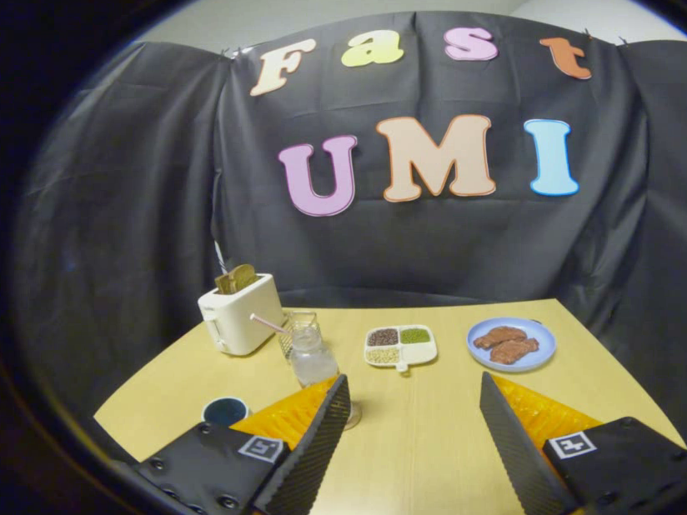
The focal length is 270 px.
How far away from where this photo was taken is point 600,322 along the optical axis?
607 millimetres

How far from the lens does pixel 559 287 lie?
68.0 centimetres

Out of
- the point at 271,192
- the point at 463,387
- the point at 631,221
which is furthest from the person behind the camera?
the point at 271,192

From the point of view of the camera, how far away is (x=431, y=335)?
1.923 feet

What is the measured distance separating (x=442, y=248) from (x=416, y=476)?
75.1cm

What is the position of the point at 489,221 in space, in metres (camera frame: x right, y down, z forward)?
(0.450, -0.139, 0.763)

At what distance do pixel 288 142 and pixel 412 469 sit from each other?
1145 millimetres

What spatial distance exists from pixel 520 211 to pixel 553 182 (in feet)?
0.531

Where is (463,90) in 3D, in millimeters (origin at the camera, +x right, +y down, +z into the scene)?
(342, -661, 692)

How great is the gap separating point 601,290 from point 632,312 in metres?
0.185

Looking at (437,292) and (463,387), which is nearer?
(463,387)

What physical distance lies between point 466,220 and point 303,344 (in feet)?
2.241

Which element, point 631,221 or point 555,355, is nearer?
point 555,355

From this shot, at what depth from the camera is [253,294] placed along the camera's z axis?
2.149 ft

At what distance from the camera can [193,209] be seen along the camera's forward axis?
105.5 cm

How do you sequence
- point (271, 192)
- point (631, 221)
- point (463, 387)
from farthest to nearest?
point (271, 192), point (631, 221), point (463, 387)

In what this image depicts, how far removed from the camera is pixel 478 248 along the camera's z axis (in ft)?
2.615

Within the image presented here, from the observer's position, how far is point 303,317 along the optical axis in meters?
0.649

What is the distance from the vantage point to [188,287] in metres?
1.042

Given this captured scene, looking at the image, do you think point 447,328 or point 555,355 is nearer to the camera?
point 555,355

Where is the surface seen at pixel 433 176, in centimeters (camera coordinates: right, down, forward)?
(26.9, -30.2, 80.2)

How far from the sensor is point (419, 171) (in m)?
0.814

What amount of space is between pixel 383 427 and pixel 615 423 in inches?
15.48
